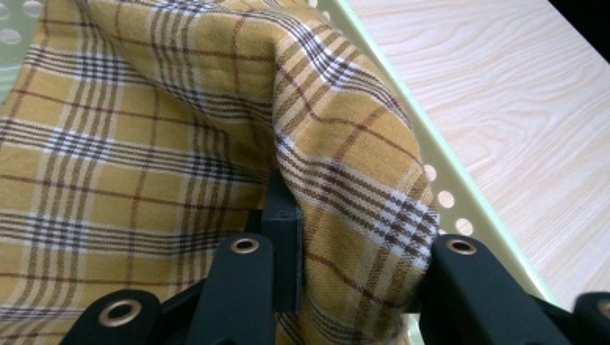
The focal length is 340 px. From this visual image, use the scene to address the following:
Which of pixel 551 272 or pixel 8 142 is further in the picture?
pixel 551 272

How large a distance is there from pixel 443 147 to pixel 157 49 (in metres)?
0.129

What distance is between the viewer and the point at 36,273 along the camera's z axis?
91 millimetres

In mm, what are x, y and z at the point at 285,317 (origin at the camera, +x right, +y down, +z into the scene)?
(-5, 37, 86)

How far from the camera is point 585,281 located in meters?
0.273

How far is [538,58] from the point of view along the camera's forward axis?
41.7cm

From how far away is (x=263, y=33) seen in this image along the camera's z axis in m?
0.079

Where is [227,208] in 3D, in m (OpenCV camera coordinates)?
(-0.024, 0.011, 0.106)

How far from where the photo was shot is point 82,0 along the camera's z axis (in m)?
0.091

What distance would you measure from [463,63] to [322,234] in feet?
1.150

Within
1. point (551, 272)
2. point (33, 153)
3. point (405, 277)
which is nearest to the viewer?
point (405, 277)

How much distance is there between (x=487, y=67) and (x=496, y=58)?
0.029m

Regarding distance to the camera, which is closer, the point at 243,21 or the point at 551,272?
the point at 243,21

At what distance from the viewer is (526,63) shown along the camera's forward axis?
0.401 metres

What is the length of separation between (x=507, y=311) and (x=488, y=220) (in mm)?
109

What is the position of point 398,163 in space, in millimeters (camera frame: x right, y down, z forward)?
(19, -2, 69)

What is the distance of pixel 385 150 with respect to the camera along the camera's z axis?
0.070 m

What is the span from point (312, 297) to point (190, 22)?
73 millimetres

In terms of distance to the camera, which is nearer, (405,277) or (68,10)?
(405,277)

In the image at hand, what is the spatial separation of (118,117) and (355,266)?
0.080m

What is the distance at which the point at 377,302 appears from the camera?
0.240 ft

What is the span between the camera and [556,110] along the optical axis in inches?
14.79

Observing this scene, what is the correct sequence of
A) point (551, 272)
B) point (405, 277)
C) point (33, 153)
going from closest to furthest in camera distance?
point (405, 277), point (33, 153), point (551, 272)
